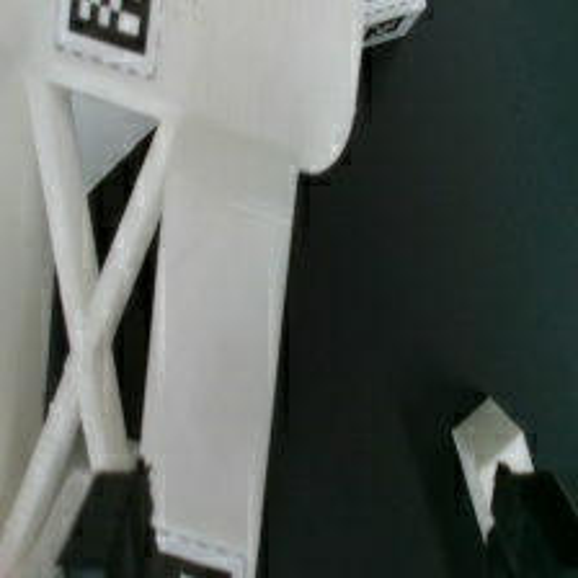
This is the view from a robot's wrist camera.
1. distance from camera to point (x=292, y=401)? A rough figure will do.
About 20cm from the camera.
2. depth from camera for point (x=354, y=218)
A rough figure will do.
19cm or so.
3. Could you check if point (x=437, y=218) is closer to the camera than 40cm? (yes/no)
yes
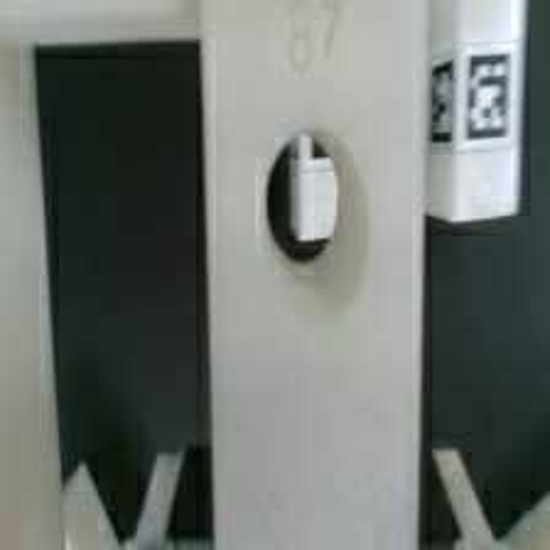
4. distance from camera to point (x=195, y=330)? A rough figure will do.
About 21cm from the camera.
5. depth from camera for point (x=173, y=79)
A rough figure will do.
19cm or so.
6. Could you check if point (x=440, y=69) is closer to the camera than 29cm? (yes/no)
yes
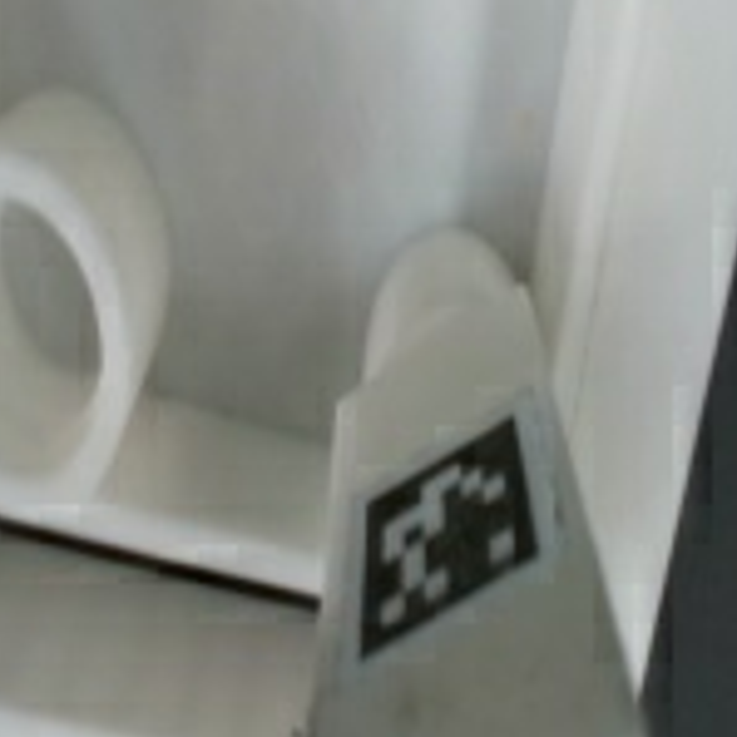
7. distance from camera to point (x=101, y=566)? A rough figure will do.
About 16cm from the camera.
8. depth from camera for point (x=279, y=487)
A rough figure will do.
15cm or so.
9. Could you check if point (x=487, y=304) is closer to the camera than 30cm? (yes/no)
yes
